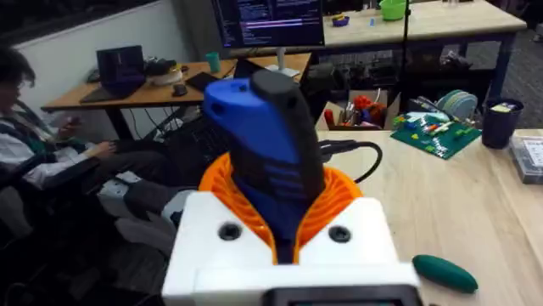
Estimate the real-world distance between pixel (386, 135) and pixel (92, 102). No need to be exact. 1.6 m
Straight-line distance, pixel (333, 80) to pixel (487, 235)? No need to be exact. 2.3 m
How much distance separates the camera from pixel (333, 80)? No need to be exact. 2.8 m
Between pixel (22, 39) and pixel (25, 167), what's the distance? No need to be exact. 1.4 m
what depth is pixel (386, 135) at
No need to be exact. 0.9 m
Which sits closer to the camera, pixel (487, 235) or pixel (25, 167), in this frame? pixel (487, 235)
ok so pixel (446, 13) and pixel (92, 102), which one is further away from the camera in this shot pixel (446, 13)
